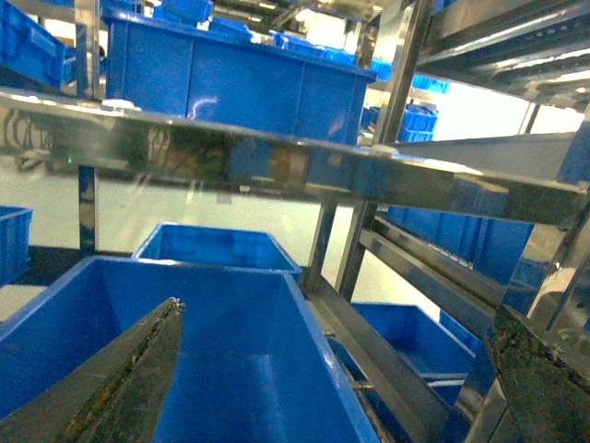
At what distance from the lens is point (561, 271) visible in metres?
0.39

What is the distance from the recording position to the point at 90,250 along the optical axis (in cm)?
97.0

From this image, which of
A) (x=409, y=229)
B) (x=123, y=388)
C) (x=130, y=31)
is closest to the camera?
(x=123, y=388)

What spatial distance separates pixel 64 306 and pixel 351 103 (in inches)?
21.96

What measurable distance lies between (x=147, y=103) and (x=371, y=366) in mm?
652

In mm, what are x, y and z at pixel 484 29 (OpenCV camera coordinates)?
(354, -389, 716)

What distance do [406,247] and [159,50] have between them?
0.68 metres

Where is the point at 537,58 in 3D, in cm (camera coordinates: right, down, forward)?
(52.9, -38.5, 82.7)

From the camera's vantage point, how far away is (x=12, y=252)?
2.866ft

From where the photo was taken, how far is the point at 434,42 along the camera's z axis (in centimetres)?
86.3

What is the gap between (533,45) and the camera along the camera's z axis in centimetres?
77.6

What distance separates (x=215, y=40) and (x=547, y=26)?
557 millimetres

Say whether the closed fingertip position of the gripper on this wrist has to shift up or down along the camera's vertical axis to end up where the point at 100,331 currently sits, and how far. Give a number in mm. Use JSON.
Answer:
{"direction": "down", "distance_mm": 149}

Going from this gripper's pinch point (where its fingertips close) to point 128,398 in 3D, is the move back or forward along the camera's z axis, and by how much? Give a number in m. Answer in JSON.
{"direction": "back", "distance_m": 0.028}

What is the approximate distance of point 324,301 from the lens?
1057 millimetres

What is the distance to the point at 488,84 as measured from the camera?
1070mm

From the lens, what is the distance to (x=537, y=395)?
0.265ft

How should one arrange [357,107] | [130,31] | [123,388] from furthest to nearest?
[357,107], [130,31], [123,388]

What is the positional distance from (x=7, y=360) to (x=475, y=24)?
0.91 m

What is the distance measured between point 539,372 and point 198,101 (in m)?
0.64

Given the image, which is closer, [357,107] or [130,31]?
[130,31]

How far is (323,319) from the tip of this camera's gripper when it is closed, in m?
0.91

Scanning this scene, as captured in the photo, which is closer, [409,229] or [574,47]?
[574,47]

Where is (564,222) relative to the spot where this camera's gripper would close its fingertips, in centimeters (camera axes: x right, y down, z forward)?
(24.7, -2.9, 25.8)

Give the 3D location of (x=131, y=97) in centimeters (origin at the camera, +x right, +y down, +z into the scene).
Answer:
(-27.9, -21.6, 59.9)

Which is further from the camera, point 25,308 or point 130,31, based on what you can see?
point 130,31

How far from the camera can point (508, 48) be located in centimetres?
82.7
